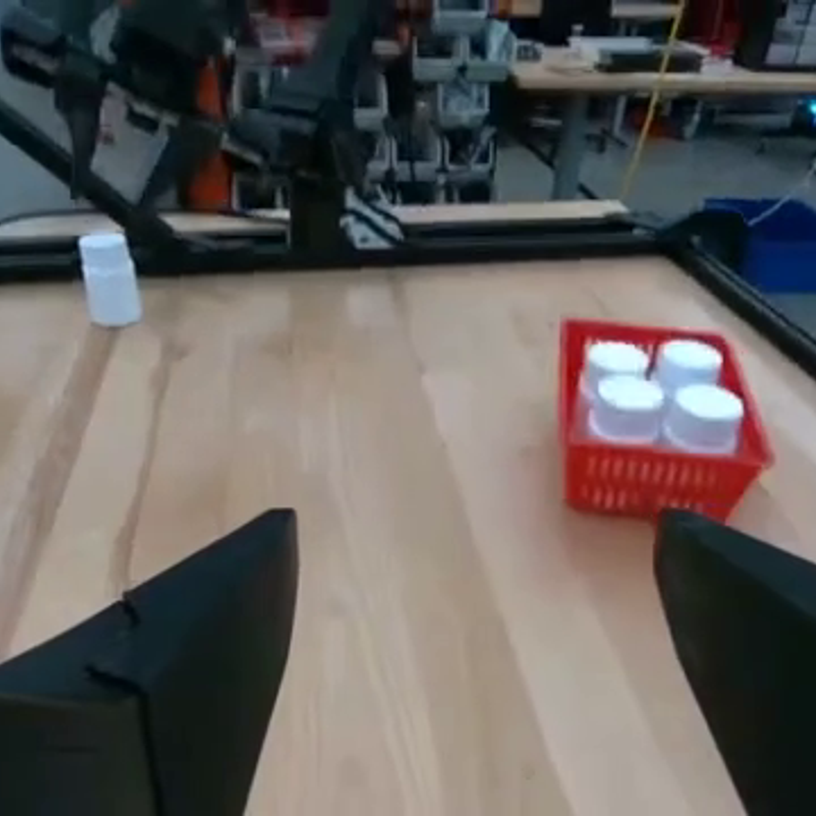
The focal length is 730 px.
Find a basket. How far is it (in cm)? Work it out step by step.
Location: (629, 479)
Endpoints: (559, 416), (763, 426)
Size in pixels = √((763 − 559)² + (426 − 416)²) = 204 px
True size ≈ 11.2 cm
Distance from the camera = focal length × true size ÷ size in pixels = 730 × 11.2 ÷ 204 = 40.1 cm
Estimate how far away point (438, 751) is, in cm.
30.4
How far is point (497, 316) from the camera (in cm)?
64.8
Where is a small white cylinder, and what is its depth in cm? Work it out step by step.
Location: (109, 270)
Endpoints: (102, 234), (118, 326)
Size in pixels = √((118 − 102)² + (326 − 234)²) = 93 px
True size ≈ 7.5 cm
Distance from the camera = focal length × true size ÷ size in pixels = 730 × 7.5 ÷ 93 = 58.9 cm
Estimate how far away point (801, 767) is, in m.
0.073
